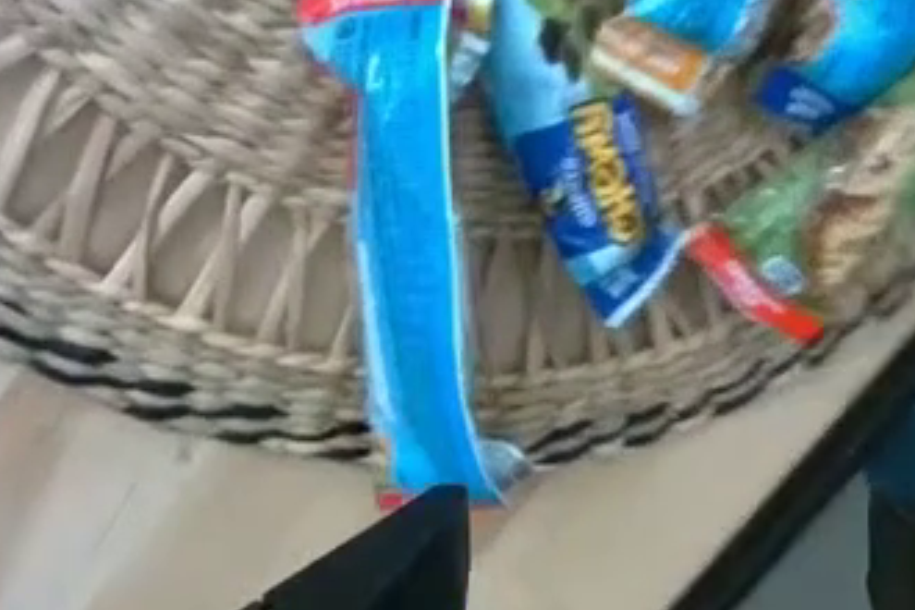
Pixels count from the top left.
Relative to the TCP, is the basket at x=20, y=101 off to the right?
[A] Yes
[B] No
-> B
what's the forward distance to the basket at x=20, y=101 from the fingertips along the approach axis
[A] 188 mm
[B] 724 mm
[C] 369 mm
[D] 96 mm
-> D
